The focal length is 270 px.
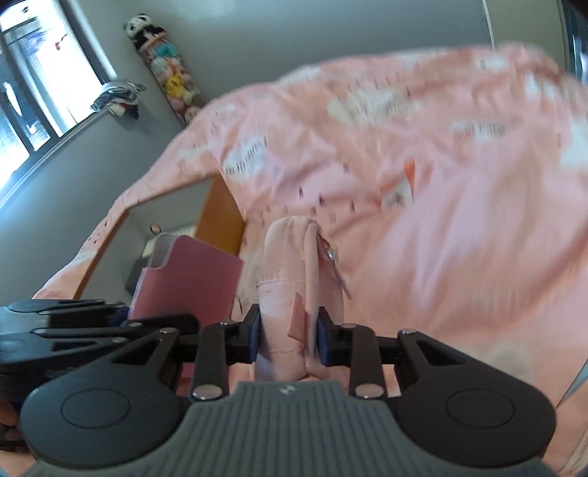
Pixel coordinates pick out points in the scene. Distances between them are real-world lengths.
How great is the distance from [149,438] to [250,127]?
690 mm

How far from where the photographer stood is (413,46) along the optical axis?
1.42 m

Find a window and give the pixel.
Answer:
(37, 92)

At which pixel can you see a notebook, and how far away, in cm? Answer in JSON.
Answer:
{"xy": [191, 279], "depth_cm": 18.5}

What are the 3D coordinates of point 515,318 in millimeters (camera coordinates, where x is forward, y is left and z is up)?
(134, -153, -50)

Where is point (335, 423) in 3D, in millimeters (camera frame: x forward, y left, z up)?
(46, -9, -35)

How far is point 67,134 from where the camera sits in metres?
1.17

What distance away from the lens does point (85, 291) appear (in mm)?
332

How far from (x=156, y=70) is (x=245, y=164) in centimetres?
193.5

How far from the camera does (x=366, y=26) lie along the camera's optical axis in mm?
1417

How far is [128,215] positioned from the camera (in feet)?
1.54

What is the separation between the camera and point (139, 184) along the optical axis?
81.1 centimetres

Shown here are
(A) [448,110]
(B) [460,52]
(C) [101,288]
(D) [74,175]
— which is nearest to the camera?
(C) [101,288]

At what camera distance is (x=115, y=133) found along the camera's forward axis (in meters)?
1.53

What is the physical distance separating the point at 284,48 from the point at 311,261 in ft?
7.01

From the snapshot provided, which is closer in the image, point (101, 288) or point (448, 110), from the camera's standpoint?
point (101, 288)

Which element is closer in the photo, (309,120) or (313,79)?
(309,120)

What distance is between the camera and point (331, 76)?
2.984ft

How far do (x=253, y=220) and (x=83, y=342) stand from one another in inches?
14.99
